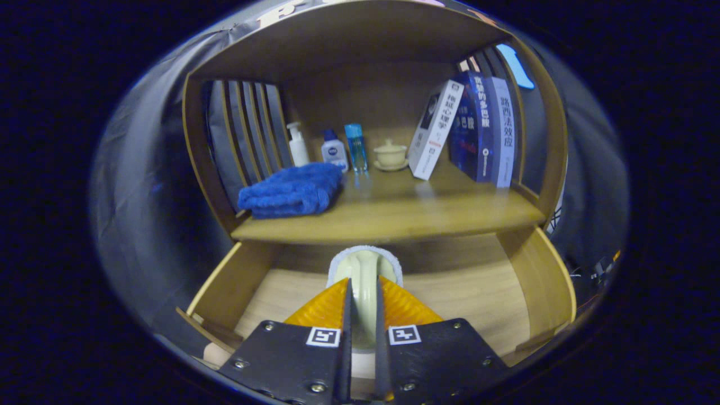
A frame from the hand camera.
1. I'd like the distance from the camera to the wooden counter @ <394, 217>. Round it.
26 cm
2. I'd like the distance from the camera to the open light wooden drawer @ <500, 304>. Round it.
19 cm
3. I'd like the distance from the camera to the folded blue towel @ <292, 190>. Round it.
28 cm
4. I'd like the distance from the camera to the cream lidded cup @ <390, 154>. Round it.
40 cm
